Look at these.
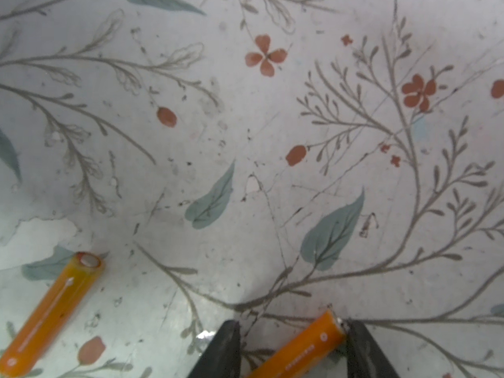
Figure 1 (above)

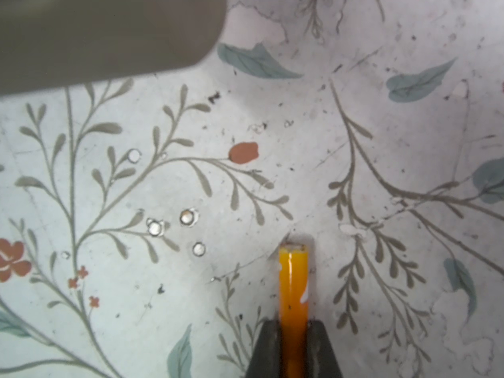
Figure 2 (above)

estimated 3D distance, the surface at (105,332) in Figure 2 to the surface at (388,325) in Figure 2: 10.5 cm
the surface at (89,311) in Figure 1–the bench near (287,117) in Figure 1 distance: 9.9 cm
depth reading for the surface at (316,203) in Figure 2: 9.6 cm
